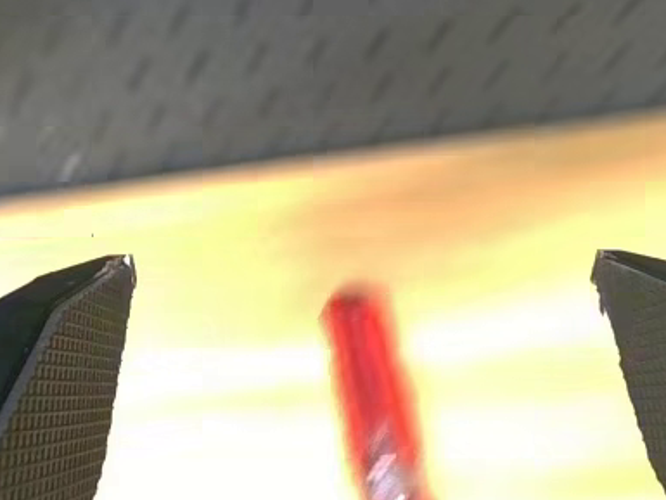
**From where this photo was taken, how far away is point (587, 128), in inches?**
It's about 12.0 in away.

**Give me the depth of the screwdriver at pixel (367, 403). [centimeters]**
I'd say 23.2 cm.

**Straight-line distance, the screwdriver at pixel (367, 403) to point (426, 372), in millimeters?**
Looks like 27 mm.

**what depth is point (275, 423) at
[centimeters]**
I'd estimate 24.1 cm.

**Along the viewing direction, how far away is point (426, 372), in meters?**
0.246 m.

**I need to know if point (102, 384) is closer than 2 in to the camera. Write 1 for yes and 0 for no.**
0

